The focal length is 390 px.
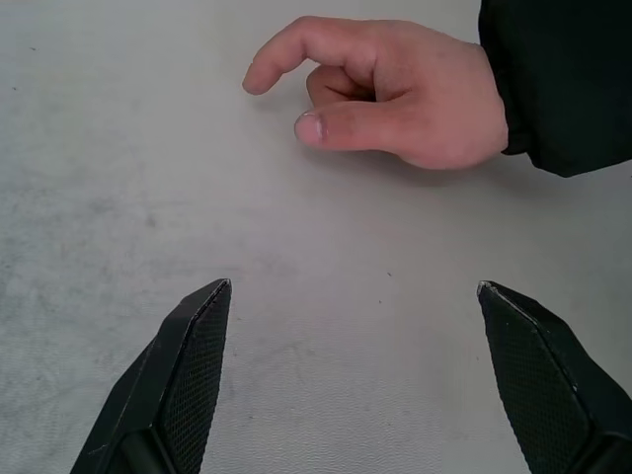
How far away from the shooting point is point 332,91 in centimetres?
22.4

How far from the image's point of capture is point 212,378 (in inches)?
3.47

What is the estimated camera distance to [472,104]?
0.186 metres

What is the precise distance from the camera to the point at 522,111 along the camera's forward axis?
183 mm

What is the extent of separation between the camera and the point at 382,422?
0.155 m

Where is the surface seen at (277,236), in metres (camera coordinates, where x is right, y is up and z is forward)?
(-0.016, 0.000, 0.191)

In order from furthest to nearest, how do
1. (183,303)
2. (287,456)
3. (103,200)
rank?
(103,200) → (287,456) → (183,303)

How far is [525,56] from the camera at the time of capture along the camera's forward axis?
0.171m

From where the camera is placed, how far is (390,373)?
16.6 centimetres

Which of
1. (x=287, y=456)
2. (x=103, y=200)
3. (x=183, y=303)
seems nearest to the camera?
(x=183, y=303)

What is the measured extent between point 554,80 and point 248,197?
0.492ft

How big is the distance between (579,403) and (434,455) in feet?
0.347

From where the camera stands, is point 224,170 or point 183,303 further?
point 224,170

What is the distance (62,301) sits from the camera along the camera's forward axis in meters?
0.146

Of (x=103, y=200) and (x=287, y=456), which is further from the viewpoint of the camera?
(x=103, y=200)

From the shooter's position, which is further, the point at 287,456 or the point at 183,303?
the point at 287,456

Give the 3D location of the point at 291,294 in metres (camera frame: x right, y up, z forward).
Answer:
(-0.008, -0.026, 0.175)

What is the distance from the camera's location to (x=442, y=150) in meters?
0.190

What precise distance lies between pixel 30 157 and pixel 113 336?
101 millimetres

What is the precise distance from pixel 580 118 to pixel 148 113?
0.217 m

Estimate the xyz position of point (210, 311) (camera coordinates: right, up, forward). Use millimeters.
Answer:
(-23, -17, 88)

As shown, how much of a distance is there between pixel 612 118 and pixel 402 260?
0.110m

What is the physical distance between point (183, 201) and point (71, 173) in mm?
52
